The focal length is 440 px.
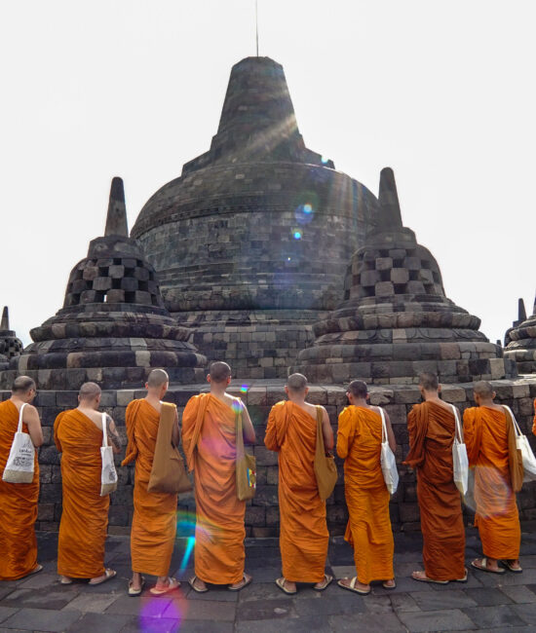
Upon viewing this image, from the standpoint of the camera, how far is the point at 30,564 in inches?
178

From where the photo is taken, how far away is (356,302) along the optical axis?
857 cm

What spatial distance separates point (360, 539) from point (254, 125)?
17873 millimetres

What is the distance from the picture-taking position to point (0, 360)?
16312 mm

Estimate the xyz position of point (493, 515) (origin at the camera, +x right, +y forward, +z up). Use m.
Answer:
(2.31, 4.47, -2.04)

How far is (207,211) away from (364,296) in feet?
29.8

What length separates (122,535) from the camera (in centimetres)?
570

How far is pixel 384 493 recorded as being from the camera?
4.23 m

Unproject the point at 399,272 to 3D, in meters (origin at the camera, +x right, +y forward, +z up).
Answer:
(2.56, 8.50, 0.87)

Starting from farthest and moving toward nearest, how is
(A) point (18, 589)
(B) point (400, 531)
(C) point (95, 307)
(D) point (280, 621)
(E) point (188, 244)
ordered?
(E) point (188, 244)
(C) point (95, 307)
(B) point (400, 531)
(A) point (18, 589)
(D) point (280, 621)

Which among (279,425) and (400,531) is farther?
(400,531)

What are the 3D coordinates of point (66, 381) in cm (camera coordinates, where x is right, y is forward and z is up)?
(-320, 693, -103)

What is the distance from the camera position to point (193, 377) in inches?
312

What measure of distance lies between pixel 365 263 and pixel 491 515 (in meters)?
5.35

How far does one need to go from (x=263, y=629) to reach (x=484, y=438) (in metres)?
2.85

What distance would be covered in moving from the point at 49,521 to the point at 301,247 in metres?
11.7

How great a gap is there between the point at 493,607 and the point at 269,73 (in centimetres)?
2065

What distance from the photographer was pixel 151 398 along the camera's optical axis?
4.41 metres

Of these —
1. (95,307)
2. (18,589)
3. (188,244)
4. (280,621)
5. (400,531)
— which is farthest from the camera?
(188,244)

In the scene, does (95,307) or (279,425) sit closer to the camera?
(279,425)

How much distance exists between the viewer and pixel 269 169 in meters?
16.4

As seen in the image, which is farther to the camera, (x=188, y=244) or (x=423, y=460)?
(x=188, y=244)

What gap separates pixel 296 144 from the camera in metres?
19.0
